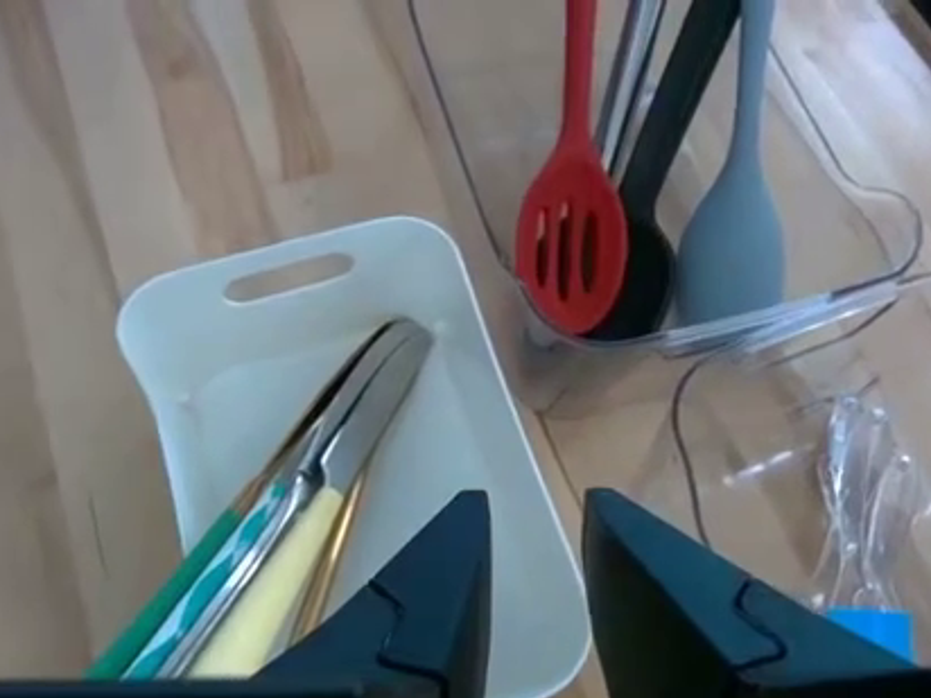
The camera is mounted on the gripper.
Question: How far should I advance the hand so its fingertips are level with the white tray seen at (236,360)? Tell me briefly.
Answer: About 23.2 cm.

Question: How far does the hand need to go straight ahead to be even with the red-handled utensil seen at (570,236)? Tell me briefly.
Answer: 26.8 cm from the fingertips.

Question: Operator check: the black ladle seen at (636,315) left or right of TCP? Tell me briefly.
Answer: Right.

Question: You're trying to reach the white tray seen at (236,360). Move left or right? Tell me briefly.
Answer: Left, no doubt.

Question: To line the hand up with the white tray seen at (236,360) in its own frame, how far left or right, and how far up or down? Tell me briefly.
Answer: Move 12.5 cm to the left and 4.7 cm down.

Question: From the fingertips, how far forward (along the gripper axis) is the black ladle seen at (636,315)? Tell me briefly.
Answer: Approximately 25.2 cm.

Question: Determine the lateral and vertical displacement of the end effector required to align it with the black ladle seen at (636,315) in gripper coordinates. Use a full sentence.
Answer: Move the gripper 6.4 cm to the right and 3.0 cm down.

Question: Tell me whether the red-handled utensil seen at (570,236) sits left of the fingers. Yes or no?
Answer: no

